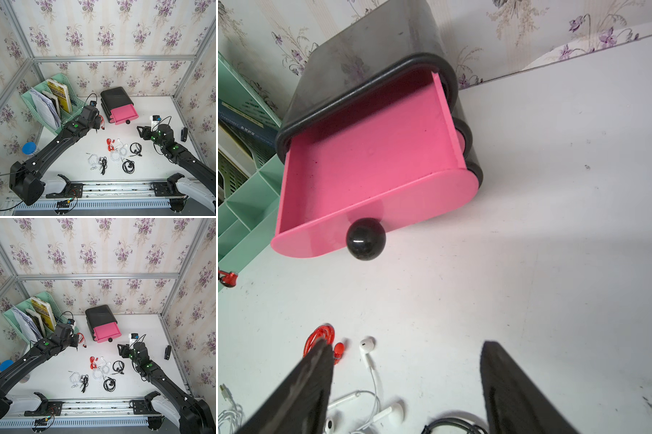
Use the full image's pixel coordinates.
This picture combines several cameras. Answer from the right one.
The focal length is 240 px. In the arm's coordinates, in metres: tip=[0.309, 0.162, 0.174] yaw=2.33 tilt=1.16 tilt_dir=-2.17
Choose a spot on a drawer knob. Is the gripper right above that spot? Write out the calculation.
Drawer knob: at (365, 239)
Going straight down, the gripper lands at: (484, 388)
Offset right in the picture: about -0.045 m
Offset up in the picture: about 0.079 m
Picture right, in the arm's axes = (cos(yaw), sin(yaw)) = (cos(2.33), sin(2.33)) = (-0.688, 0.725)
Picture up, in the arm's axes = (-sin(yaw), cos(yaw)) = (-0.725, -0.688)
Move = offset right * picture right + offset up * picture up = -0.045 * (-0.688, 0.725) + 0.079 * (-0.725, -0.688) = (-0.026, -0.087) m
New position = tip + move = (0.309, 0.162) + (-0.026, -0.087) = (0.283, 0.075) m
Length of the move = sqrt((-0.026)^2 + (-0.087)^2) = 0.091 m
Lined up (within 0.02 m)? 0.091 >= 0.02, so no
